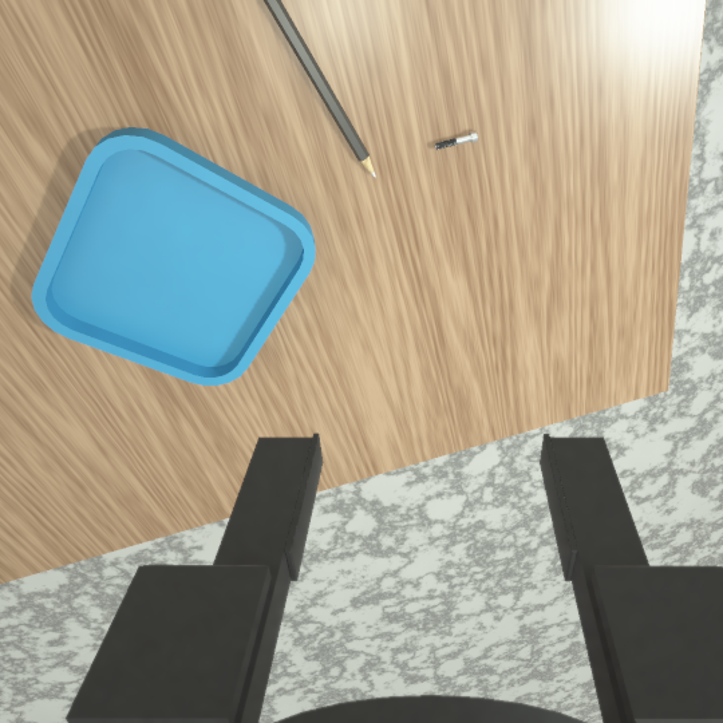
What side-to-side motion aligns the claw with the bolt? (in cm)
Right by 1.8 cm.
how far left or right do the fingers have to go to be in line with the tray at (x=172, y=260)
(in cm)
Left by 17.9 cm.
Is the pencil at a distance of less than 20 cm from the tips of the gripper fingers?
Nope.
